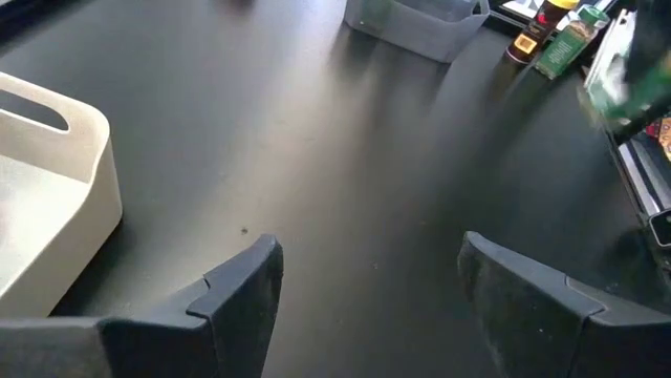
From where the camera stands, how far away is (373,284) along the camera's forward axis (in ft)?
0.905

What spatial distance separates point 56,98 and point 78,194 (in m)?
0.084

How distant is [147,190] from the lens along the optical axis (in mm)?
270

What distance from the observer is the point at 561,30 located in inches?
21.73

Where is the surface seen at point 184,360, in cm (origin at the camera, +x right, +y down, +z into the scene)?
(-2.3, 2.5, 5.1)

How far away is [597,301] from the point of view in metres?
0.063

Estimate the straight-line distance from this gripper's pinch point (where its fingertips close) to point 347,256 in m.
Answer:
0.178

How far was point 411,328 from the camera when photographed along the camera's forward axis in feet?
0.863

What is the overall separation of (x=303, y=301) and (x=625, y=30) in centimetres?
74.3

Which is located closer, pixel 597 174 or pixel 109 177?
pixel 109 177

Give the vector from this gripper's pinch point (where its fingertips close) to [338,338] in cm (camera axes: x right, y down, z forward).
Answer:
(-1.0, 8.5, 13.4)

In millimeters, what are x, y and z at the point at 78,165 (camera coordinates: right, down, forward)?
(-185, -20, 240)

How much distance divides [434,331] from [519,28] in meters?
0.651

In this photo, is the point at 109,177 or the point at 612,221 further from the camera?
the point at 612,221

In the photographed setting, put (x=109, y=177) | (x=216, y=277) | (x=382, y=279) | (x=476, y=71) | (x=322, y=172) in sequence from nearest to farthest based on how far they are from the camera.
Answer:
(x=216, y=277) < (x=109, y=177) < (x=382, y=279) < (x=322, y=172) < (x=476, y=71)

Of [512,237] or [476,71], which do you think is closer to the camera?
[512,237]

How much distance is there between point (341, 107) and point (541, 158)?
275 millimetres

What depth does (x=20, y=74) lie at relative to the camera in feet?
0.986

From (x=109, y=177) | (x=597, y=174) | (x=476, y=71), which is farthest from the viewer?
(x=476, y=71)

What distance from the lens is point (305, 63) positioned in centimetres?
42.3

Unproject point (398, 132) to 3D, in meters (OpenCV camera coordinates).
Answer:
(0.070, -0.070, 0.394)

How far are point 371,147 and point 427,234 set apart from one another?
0.111 m

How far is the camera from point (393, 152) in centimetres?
37.3

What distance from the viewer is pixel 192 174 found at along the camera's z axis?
0.950ft

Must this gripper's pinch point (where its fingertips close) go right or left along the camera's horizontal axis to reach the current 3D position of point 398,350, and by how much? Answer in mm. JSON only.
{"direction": "right", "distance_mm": 35}

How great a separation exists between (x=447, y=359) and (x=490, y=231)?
0.143m

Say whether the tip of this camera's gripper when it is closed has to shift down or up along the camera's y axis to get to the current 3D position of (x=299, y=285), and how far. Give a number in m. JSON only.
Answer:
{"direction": "down", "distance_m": 0.051}
